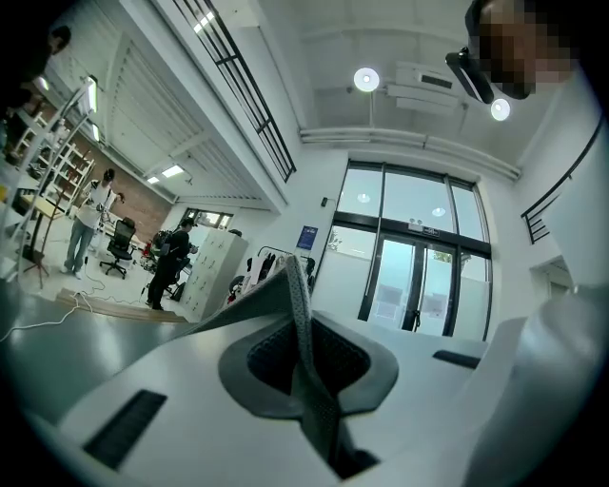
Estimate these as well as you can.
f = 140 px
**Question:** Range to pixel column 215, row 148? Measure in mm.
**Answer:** about 1971 mm

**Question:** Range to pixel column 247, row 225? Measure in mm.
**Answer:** about 3288 mm

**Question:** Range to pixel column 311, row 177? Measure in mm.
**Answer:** about 3362 mm

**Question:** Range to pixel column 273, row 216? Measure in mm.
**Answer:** about 3170 mm

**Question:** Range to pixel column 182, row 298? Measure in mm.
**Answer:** about 2515 mm

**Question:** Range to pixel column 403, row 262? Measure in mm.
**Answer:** about 2378 mm

